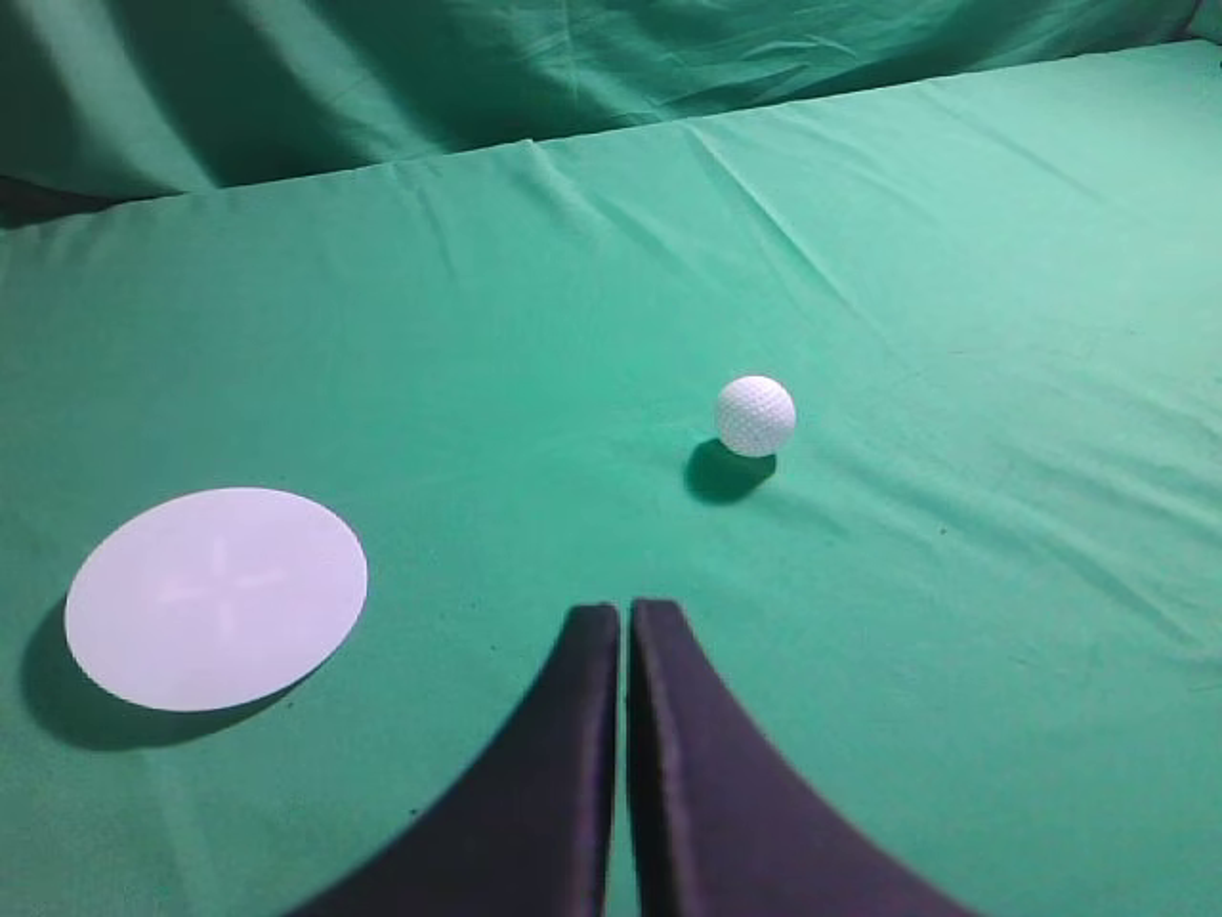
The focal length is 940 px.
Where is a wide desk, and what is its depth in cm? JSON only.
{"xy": [991, 631], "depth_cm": 38.8}
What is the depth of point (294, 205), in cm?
68.1
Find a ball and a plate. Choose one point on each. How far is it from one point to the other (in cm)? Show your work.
Ball: at (755, 413), depth ≈ 44.1 cm
Plate: at (218, 595), depth ≈ 40.1 cm
Difference in the image plane ≈ 24.7 cm
Depth difference = 44.1 − 40.1 = 4.0 cm
Straight-line distance = √(difference in the image plane² + depth difference²) = √(24.7² + 4.0²) = 25.0 cm
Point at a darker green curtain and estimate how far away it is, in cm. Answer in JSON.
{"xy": [382, 79], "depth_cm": 71.8}
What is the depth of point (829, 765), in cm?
34.5
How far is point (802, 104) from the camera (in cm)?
80.3
